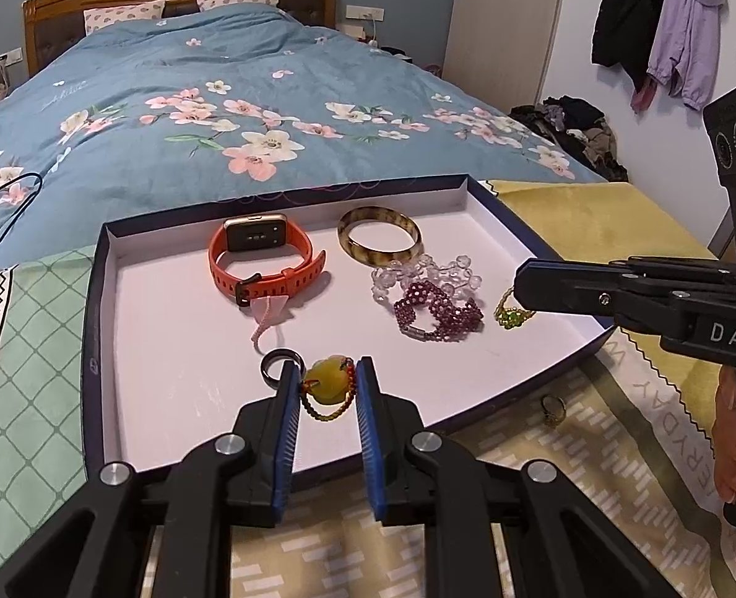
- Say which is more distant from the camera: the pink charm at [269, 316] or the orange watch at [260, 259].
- The orange watch.
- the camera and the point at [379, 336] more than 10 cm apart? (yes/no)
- Yes.
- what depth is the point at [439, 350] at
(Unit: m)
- 0.217 m.
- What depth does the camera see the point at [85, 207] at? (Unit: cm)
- 34.0 cm.
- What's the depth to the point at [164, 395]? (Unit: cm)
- 16.7 cm.
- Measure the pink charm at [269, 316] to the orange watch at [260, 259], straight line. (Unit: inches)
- 2.1 in.
